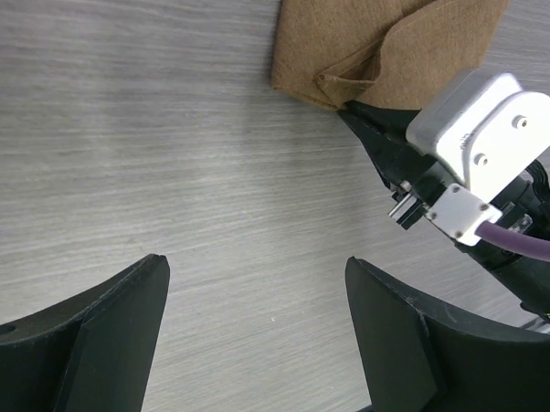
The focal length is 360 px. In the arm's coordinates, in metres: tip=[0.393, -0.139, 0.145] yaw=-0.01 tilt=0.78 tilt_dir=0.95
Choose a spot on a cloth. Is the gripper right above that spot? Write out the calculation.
Cloth: at (387, 52)
Going straight down, the gripper lands at: (168, 202)
Offset right in the picture ≈ 0.193 m
Offset up in the picture ≈ 0.116 m
Picture right, in the arm's axes = (cos(yaw), sin(yaw)) = (cos(-0.01), sin(-0.01)) = (1.000, -0.010)
Picture up, in the arm's axes = (-sin(yaw), cos(yaw)) = (0.010, 1.000)
Move = offset right × picture right + offset up × picture up = 0.193 × (1.000, -0.010) + 0.116 × (0.010, 1.000) = (0.194, 0.114) m
New position = tip + move = (0.393, -0.139) + (0.194, 0.114) = (0.587, -0.025) m
Distance to move = √(0.194² + 0.114²) = 0.225 m
Lined up (within 0.02 m)? 0.225 ≥ 0.02, so no
